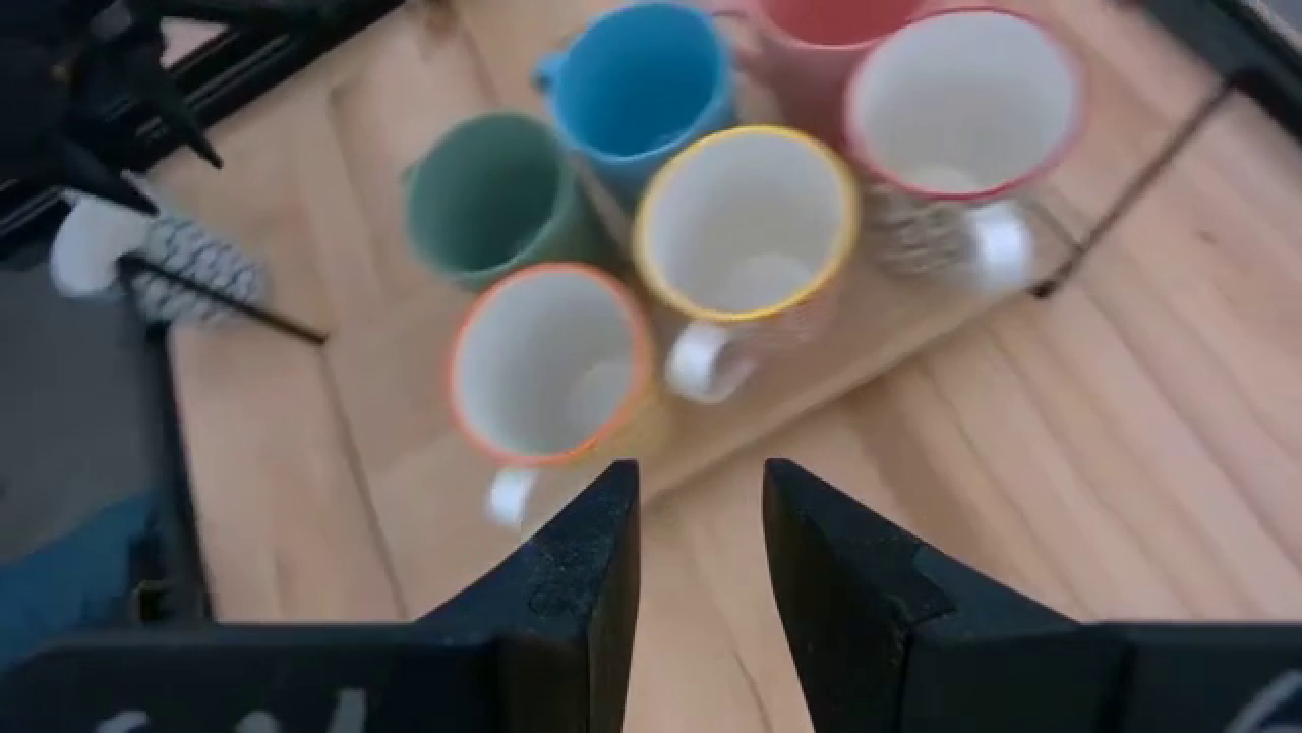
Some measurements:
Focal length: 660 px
The yellow-rimmed white mug at pixel (x=747, y=212): how wide?
Answer:
That'd be about 83 mm.
I need to know which is nearer the camera, the blue mug at pixel (x=635, y=84) or the yellow-rimmed white mug at pixel (x=747, y=212).
Answer:
The yellow-rimmed white mug, by the look of it.
